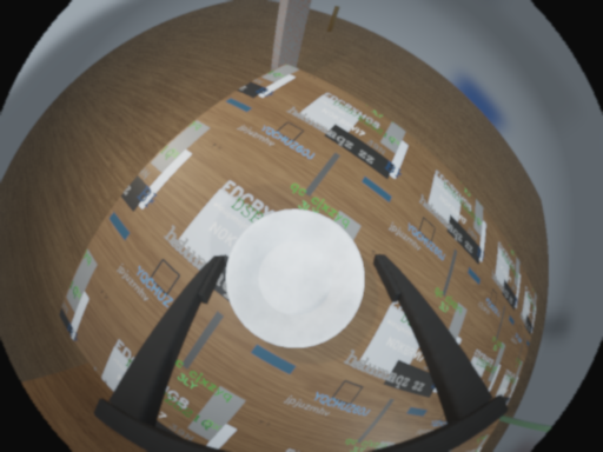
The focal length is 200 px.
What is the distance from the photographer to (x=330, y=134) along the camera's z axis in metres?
0.285

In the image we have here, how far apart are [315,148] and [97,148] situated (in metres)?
1.716

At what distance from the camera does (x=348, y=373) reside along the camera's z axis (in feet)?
0.617

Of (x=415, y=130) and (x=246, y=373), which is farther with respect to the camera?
(x=415, y=130)

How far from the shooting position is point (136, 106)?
3.286 ft

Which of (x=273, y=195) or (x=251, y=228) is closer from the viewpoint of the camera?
(x=251, y=228)

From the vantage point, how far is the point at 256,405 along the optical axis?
0.159m

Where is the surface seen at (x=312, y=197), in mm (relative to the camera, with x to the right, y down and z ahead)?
(14, -36, 246)

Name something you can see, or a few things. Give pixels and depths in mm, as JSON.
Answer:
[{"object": "plate", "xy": [295, 278], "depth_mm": 209}]

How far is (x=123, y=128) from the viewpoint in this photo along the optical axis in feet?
3.046

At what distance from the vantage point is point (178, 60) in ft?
4.058

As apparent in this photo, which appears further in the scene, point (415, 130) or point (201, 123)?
point (415, 130)

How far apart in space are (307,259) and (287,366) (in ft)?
0.410

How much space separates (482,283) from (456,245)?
114mm

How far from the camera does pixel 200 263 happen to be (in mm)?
199

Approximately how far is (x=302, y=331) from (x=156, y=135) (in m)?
1.399

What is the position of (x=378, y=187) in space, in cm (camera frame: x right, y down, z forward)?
(11.2, -5.5, 27.1)

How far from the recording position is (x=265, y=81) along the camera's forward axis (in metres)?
0.304
